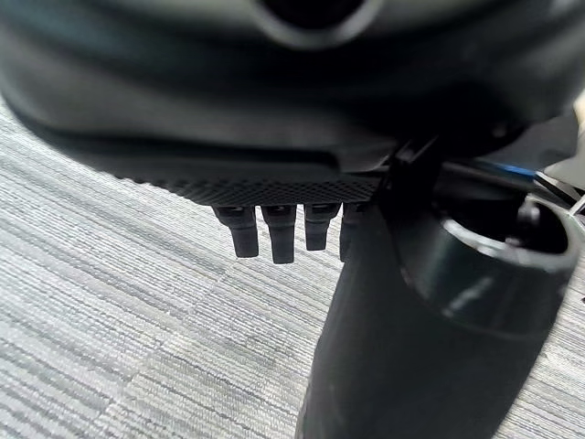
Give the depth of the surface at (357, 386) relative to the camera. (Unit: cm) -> 6.6
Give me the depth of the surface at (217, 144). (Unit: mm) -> 54
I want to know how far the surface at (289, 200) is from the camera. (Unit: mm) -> 83
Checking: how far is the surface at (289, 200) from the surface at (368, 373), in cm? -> 5.0
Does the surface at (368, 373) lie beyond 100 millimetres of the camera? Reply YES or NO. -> NO
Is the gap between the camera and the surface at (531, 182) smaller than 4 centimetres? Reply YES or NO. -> NO
